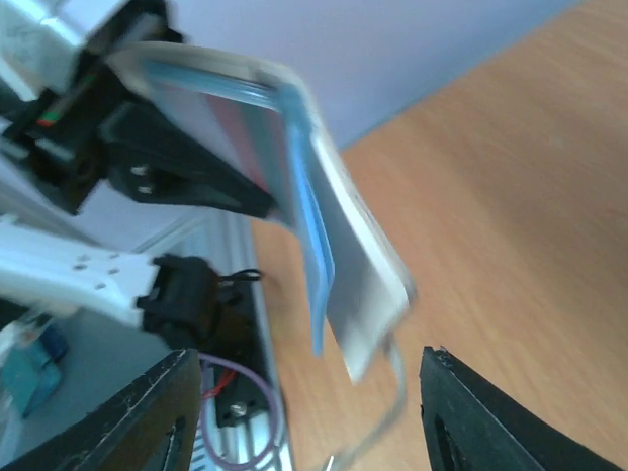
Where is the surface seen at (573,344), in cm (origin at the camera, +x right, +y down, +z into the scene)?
(21.1, 8.8, 32.5)

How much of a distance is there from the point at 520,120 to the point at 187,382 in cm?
51.1

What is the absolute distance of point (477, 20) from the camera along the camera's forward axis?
0.61 m

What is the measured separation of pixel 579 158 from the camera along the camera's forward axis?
0.41 m

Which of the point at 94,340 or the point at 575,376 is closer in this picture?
the point at 575,376

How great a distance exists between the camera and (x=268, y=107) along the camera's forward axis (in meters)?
0.12

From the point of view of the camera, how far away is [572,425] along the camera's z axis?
0.972 feet

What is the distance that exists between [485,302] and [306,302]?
0.670 feet

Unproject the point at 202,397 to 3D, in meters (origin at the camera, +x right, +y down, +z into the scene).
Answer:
(-0.129, 0.187, 0.457)

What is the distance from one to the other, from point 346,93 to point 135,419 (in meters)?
0.65

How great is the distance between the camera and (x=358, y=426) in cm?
37.4

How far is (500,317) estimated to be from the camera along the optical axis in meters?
0.36

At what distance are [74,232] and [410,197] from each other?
1.877 feet

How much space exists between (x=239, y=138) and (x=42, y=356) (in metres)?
0.68

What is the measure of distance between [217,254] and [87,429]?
23.10 inches

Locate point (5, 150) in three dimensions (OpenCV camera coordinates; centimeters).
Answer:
(-11.5, -3.2, 14.5)

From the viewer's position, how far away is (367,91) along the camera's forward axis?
65.6 cm

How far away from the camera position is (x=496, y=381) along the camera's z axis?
0.34 metres

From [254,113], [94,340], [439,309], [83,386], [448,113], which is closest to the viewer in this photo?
[254,113]

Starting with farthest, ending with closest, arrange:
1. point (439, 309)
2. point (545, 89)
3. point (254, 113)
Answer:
1. point (545, 89)
2. point (439, 309)
3. point (254, 113)

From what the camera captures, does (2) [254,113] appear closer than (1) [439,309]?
Yes

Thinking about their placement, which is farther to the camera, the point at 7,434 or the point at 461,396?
the point at 7,434

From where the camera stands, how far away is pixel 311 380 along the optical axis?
0.43 metres
